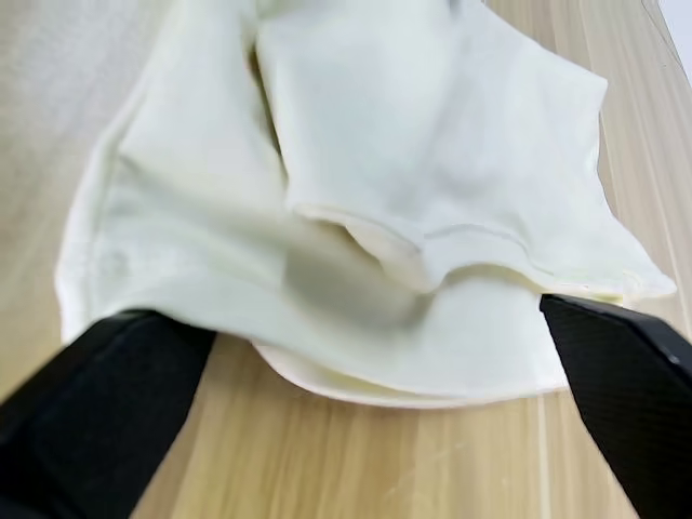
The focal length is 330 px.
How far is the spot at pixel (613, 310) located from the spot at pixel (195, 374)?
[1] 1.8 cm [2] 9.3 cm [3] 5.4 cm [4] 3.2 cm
2
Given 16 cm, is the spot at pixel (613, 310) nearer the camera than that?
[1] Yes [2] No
1
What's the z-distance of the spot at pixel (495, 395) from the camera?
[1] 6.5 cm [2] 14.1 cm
2
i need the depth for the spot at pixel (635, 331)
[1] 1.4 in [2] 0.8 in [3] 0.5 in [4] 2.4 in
4
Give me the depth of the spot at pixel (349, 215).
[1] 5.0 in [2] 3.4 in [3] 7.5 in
2
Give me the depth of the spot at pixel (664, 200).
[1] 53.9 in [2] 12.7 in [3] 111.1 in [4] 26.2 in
2
